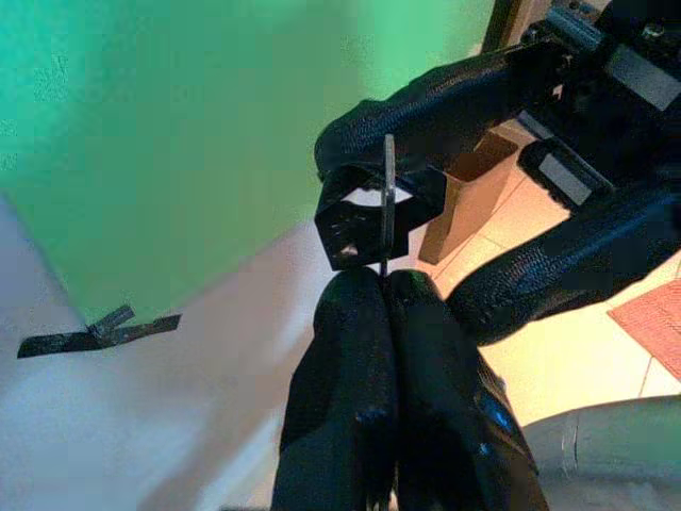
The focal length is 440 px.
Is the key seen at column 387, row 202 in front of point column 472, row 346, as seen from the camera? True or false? false
